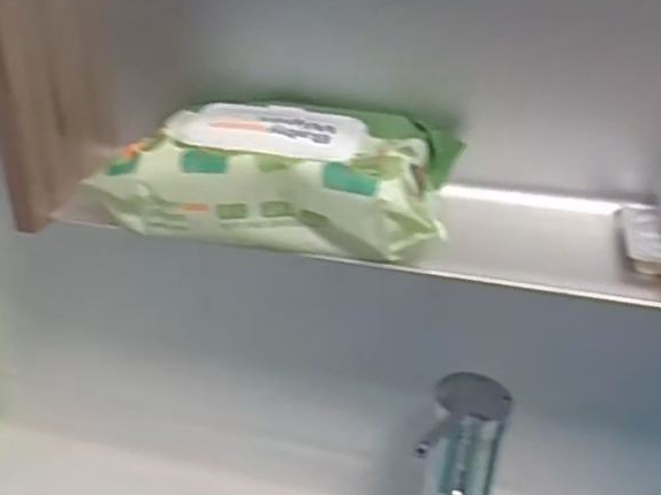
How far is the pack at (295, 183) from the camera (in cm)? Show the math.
Edges: (83, 183), (443, 224)
Real size ≈ 20.2 cm
Apparent size = √((443 − 83)² + (224 − 183)²) = 362 px
Focal length ≈ 750 px
Distance = focal length × real size ÷ apparent size = 750 × 20.2 ÷ 362 = 41.9 cm
